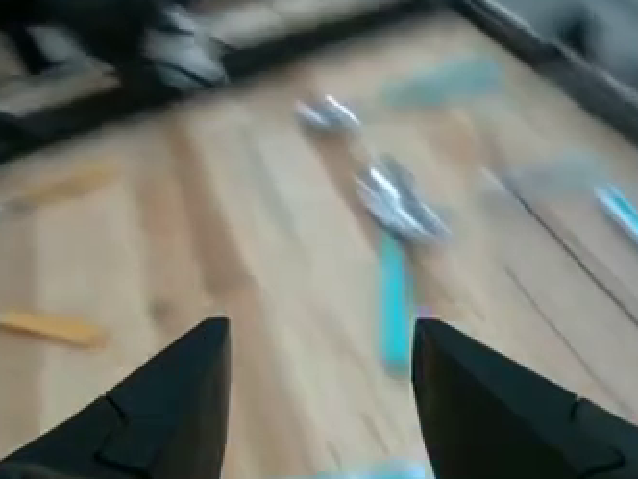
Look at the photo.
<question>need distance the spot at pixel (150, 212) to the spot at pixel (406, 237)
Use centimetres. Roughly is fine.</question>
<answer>23 cm</answer>
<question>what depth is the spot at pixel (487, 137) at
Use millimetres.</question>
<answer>552 mm</answer>
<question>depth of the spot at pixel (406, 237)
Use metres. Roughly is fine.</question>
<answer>0.48 m</answer>
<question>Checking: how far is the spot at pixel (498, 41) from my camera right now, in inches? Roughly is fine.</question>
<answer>26 in</answer>
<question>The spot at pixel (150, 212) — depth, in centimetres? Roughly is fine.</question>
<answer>55 cm</answer>
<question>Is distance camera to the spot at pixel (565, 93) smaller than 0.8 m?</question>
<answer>yes</answer>
